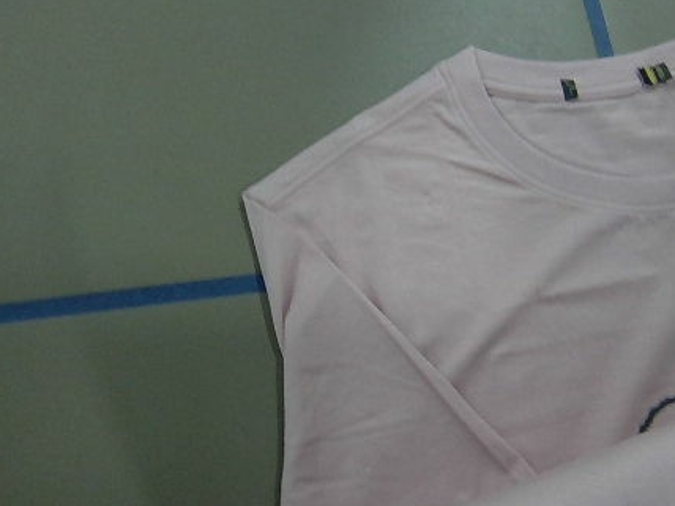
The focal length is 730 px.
Question: Any idea how far the point at x=27, y=43 is from the point at x=213, y=377 (inches)? Return JSON.
Answer: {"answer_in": 8.5}

Question: Find the real distance, not the image one, between the point at x=510, y=368 and the point at x=316, y=238. Give it in inches. Return JSON.
Answer: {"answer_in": 4.7}

Question: What is the Euclidean distance between the point at x=466, y=191 and the point at x=175, y=65 (inches)? Return JSON.
Answer: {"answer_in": 7.0}

Question: the depth at the point at x=213, y=377 (inches)? Return JSON.
Answer: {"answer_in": 14.7}

Question: Quick one: depth of the point at x=510, y=368 (inches)? Return JSON.
Answer: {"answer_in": 15.0}

Question: what depth is the point at x=305, y=51 at
Give it in inches. Return JSON.
Answer: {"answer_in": 16.5}

Question: Could you estimate how far the point at x=466, y=191 is from the camera (inches)? Return JSON.
Answer: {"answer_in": 15.8}

Question: The point at x=316, y=238: less than 20 in from camera? Return JSON.
Answer: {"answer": true}

